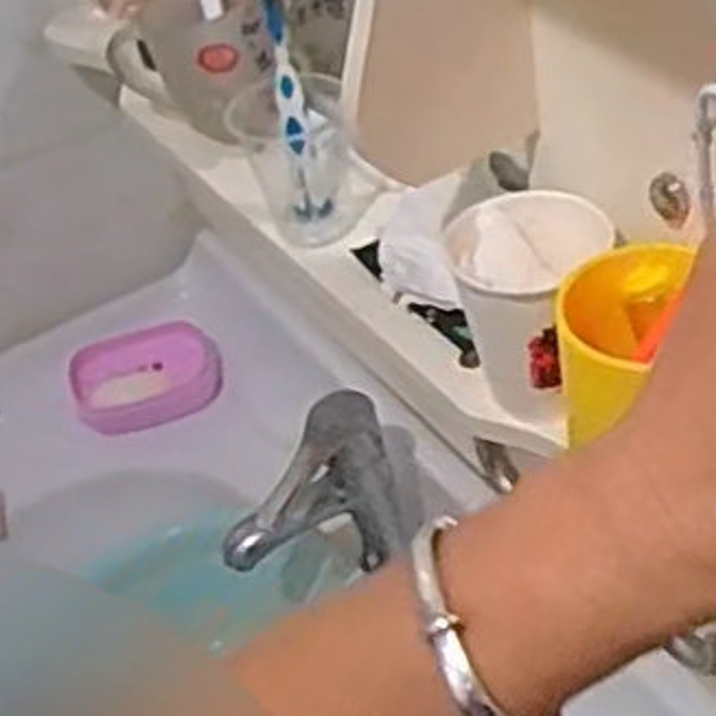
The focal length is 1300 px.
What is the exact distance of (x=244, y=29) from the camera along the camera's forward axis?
0.793 m

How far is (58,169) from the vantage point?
3.677 ft

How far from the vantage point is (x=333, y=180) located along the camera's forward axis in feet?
2.537

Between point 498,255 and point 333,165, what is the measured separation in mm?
185

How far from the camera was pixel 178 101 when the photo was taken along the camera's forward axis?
2.869 ft

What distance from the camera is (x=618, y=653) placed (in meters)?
0.293

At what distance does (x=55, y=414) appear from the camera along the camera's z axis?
110.6cm

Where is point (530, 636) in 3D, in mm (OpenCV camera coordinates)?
(39, 63, 290)

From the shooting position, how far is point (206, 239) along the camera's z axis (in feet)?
3.961

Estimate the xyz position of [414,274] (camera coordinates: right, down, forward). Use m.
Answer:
(0.031, -0.044, 0.687)

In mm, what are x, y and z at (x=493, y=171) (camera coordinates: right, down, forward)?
(72, -98, 682)

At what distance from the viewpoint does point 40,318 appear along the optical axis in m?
1.228

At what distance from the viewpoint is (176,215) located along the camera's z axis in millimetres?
1207
